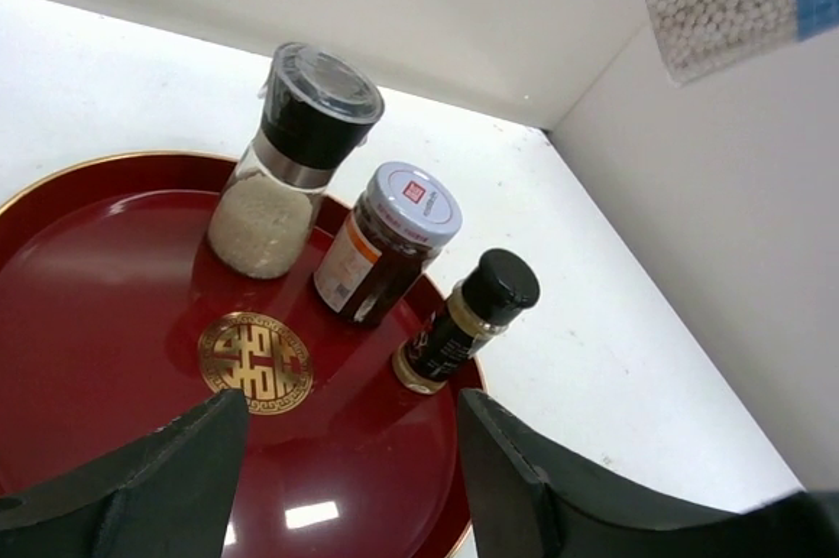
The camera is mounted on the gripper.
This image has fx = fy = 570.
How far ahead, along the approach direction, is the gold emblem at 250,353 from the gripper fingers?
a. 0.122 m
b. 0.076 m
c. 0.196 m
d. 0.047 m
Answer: a
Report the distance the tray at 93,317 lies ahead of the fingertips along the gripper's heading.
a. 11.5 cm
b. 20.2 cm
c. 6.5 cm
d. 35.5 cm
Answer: a
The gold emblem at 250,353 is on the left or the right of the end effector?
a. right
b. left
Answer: b
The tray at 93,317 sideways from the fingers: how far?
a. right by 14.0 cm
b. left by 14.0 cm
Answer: b
